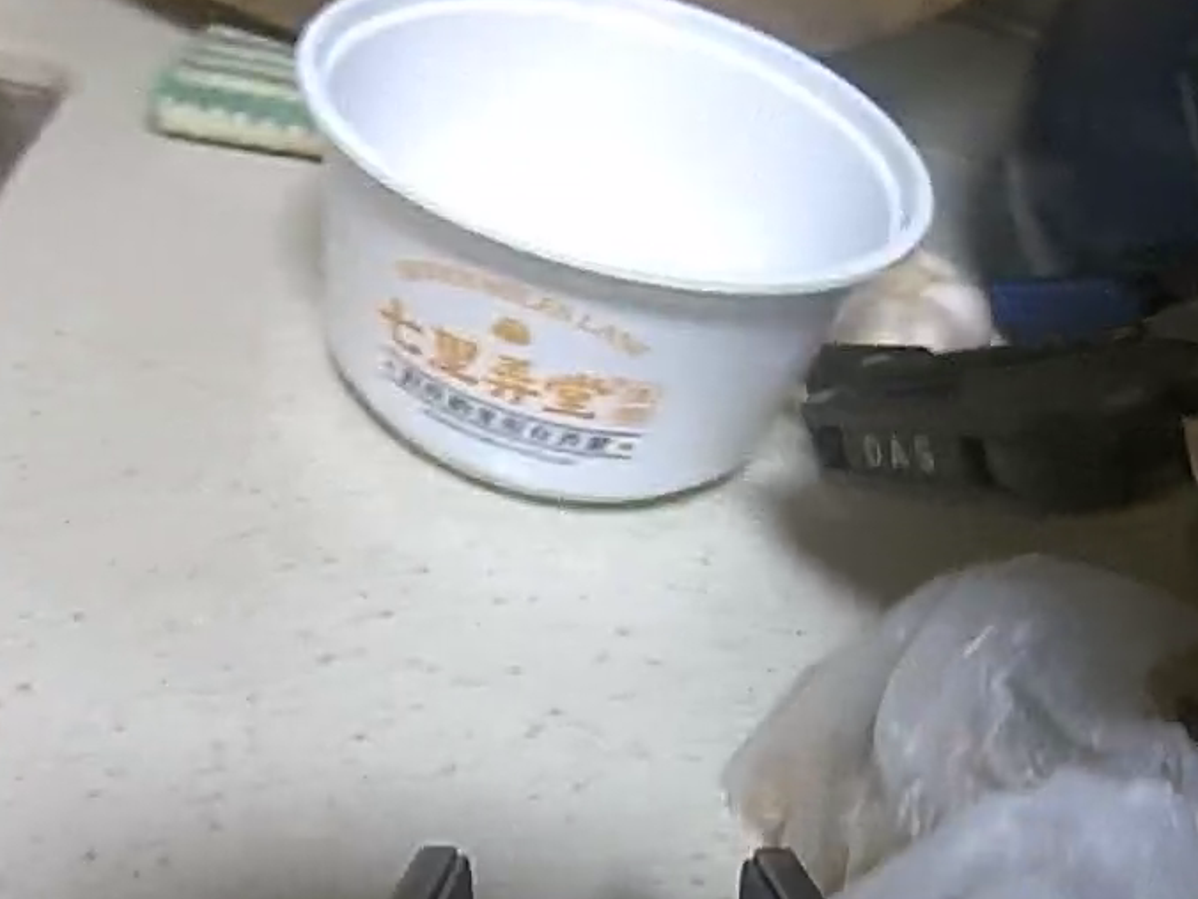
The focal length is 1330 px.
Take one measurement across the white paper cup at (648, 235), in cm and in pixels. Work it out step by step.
Physical span ≈ 12.8 cm
Endpoints: (323, 235), (922, 235)
Span in the image = 922 − 323 = 599 px
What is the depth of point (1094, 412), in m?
0.210
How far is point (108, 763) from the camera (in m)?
0.232
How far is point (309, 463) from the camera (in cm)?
29.9
